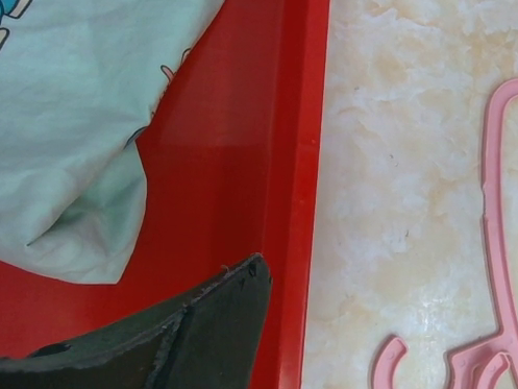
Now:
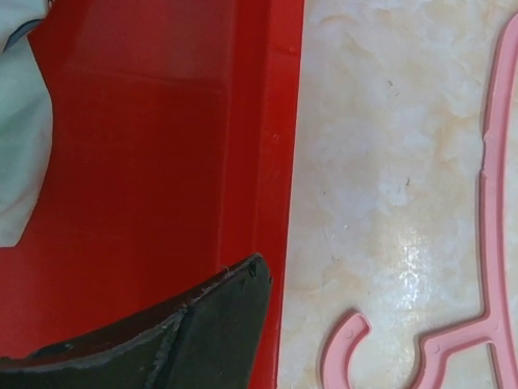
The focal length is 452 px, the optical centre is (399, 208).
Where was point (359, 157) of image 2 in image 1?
[367, 215]
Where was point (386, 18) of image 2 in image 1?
[387, 107]
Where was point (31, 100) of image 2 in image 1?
[134, 179]
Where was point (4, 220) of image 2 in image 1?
[113, 263]
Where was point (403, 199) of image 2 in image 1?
[404, 247]
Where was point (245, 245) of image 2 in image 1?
[280, 279]
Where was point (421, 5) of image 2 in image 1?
[415, 96]
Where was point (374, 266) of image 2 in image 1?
[380, 301]
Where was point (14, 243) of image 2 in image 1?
[116, 281]
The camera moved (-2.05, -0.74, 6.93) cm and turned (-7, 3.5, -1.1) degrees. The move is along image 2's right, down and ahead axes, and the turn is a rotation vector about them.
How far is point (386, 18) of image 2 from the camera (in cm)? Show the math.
Match in image 1: (387, 107)
Lens distortion: small
Corrected for the turn = (387, 107) rotated by (7, -3.5, 1.1) degrees = (361, 46)
Shift in y = 46 - 18 = 28 px
Pixels from centre = 46 - 208 = -162 px
Depth = (focal length * move down - pixels from centre * move ahead) / shift = (452 * (-0.74) - (-162) * 6.93) / 28 = (-334.48 - (-1122.66)) / 28 = 788.18 / 28 = 28.1 cm
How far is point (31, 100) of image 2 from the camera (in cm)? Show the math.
Match in image 1: (134, 179)
Lens distortion: too large to triangulate
Depth: about 19.5 cm
